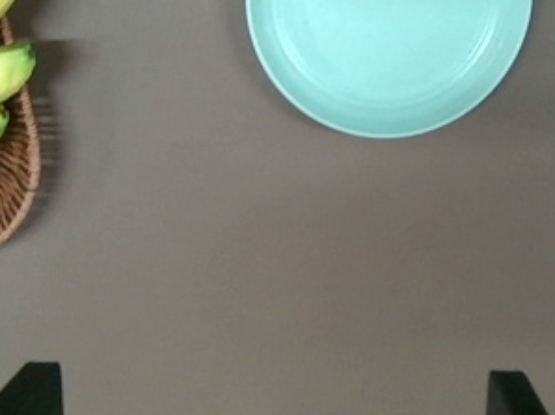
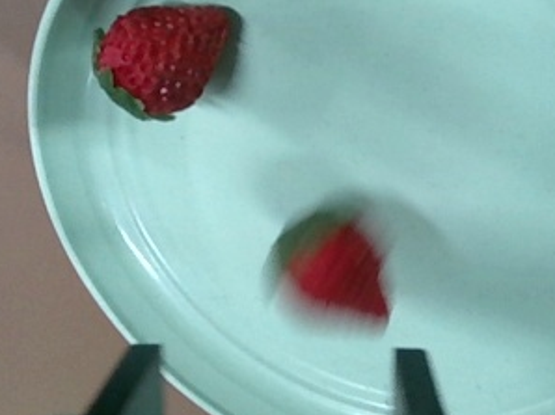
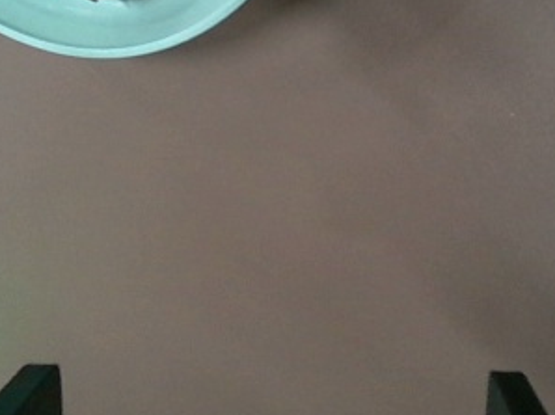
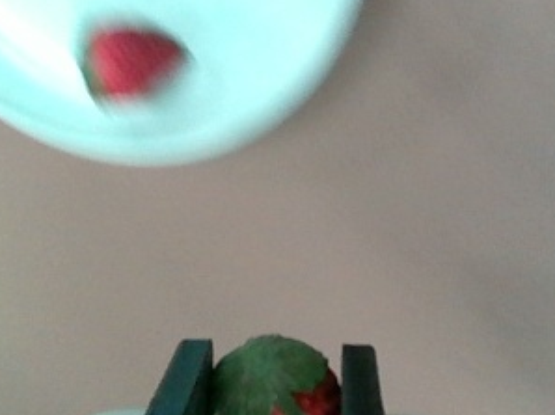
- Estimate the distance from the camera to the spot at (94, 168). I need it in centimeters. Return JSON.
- {"value_cm": 32}
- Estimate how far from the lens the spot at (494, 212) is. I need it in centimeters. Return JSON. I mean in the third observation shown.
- {"value_cm": 24}
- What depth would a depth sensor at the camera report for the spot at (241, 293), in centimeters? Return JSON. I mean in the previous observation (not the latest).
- {"value_cm": 31}
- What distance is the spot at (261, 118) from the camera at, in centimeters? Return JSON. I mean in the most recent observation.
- {"value_cm": 25}
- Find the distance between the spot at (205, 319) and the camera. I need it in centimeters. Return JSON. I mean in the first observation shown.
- {"value_cm": 62}
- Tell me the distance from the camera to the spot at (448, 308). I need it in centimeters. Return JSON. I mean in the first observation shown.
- {"value_cm": 61}
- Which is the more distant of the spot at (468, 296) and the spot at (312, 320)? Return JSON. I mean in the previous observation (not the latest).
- {"value": "spot at (312, 320)"}
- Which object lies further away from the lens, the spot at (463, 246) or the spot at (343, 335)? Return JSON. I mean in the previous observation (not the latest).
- {"value": "spot at (343, 335)"}
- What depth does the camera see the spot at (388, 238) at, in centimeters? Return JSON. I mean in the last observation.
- {"value_cm": 29}
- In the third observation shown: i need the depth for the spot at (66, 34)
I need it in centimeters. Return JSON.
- {"value_cm": 25}
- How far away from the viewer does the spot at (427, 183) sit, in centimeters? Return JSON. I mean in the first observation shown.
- {"value_cm": 57}
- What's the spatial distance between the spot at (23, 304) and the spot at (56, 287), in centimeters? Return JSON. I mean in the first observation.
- {"value_cm": 3}
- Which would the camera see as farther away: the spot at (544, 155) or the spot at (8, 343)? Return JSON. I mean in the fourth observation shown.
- {"value": "spot at (8, 343)"}
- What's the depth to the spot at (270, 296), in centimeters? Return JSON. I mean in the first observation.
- {"value_cm": 61}
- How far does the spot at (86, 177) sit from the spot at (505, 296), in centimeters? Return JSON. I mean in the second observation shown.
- {"value_cm": 14}
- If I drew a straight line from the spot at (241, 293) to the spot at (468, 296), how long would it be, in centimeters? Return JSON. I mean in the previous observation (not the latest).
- {"value_cm": 10}
